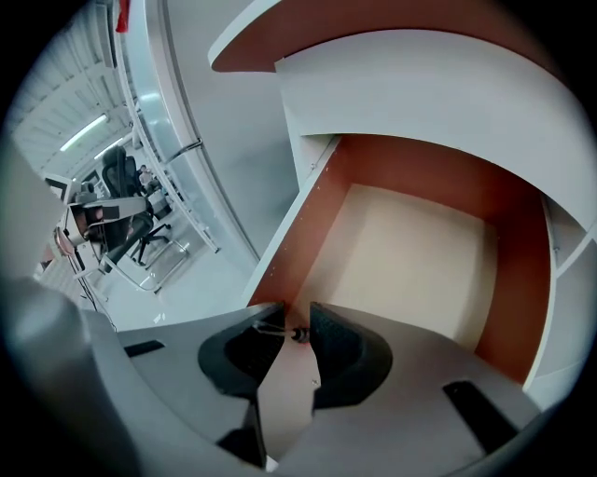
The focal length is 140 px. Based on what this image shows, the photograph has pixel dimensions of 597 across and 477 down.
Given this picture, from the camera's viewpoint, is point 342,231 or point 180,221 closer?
point 342,231

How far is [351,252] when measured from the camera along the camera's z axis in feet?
0.632

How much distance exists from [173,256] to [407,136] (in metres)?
1.615

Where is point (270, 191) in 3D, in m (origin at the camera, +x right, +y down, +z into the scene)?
(-0.105, -0.178, 0.534)

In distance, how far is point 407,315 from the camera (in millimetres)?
134

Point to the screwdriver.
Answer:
(289, 333)

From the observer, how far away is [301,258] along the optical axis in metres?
0.177

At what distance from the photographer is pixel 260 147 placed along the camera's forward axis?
428 mm

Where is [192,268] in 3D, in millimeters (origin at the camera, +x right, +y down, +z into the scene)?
(-834, 256, 954)

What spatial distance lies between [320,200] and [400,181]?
13.5 centimetres

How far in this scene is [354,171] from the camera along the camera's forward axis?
21.3 cm

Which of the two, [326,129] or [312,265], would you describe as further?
[312,265]

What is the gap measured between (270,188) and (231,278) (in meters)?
0.628

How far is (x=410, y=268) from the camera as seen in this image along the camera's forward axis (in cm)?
15.2

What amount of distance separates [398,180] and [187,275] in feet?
4.361

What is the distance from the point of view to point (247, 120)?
0.350 metres

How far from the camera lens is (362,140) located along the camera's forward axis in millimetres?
167

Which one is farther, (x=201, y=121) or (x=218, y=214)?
(x=218, y=214)
